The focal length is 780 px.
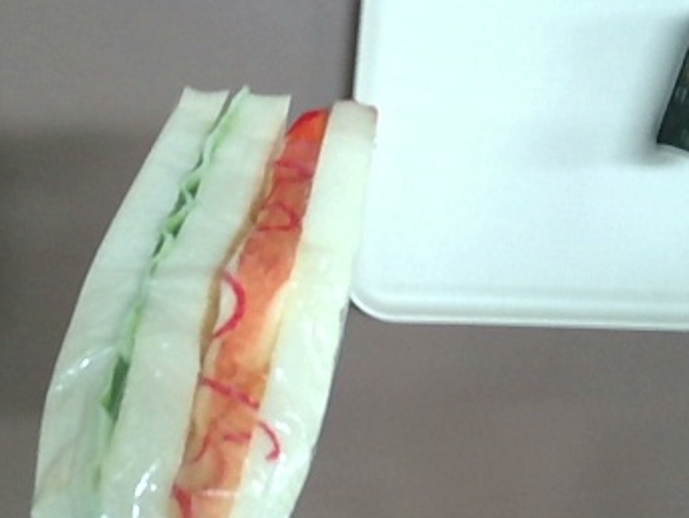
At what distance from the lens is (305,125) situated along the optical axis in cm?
17.6

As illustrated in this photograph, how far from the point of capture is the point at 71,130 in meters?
0.399

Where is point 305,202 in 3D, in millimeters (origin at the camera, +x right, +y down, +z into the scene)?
(-8, -11, 156)

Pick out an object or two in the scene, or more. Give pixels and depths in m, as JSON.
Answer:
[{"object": "sandwich", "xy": [208, 434], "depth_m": 0.125}]

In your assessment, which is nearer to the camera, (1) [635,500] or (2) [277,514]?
(2) [277,514]

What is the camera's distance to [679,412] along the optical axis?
505 mm

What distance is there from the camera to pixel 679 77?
17.15 inches

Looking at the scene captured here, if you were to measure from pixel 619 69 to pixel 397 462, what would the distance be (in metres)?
0.259

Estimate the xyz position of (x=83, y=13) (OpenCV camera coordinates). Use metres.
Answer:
(-0.132, -0.125, 0.384)

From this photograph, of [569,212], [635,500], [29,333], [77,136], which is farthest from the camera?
[635,500]

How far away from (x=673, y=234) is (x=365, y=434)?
8.37 inches

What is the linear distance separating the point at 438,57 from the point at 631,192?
13.6cm

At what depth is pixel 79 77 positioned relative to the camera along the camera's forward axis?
39.2 centimetres

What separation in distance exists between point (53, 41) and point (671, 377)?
407 millimetres

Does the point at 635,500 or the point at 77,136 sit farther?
the point at 635,500

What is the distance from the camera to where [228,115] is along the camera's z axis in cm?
18.7

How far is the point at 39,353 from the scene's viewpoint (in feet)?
1.414

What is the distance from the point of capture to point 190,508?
119 millimetres
